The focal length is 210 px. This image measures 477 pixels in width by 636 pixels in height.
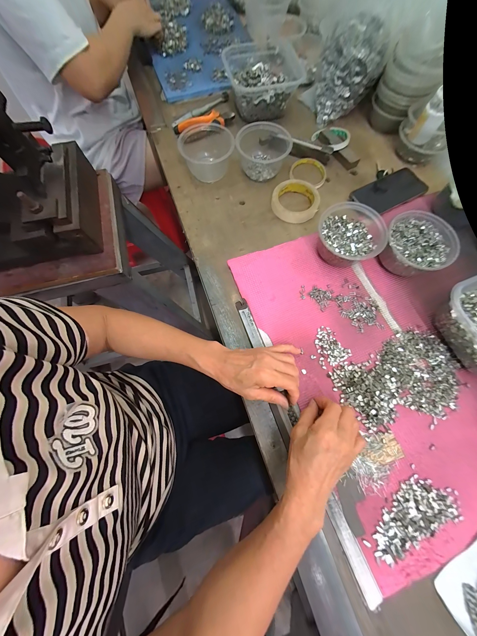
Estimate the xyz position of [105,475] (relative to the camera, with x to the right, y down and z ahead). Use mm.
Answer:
(-147, 174, 235)

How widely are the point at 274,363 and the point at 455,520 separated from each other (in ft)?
1.060

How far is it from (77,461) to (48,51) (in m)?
0.772

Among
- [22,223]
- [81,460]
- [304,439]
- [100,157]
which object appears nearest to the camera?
[81,460]

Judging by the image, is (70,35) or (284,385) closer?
(284,385)

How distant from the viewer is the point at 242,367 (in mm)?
295

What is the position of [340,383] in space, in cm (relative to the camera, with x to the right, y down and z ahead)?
(16.5, 10.6, 34.4)

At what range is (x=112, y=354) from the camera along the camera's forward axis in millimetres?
903

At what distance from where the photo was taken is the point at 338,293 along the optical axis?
1.293 ft

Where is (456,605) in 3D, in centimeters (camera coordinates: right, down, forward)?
(27.1, 35.9, 26.5)

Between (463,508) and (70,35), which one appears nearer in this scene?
(463,508)

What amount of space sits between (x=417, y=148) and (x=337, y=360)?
20.39 inches

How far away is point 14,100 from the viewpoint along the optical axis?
569 millimetres

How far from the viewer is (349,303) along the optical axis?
38.6cm

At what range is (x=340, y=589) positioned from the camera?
0.274m

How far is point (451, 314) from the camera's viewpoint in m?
0.333

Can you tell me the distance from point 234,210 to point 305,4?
0.794 m

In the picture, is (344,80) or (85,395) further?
(344,80)

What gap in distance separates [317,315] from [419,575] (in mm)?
365

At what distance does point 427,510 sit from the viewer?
28.8cm

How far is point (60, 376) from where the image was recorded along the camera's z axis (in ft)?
0.723

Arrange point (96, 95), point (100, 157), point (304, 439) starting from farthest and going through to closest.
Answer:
point (100, 157), point (96, 95), point (304, 439)

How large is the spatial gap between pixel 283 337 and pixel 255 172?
384 millimetres
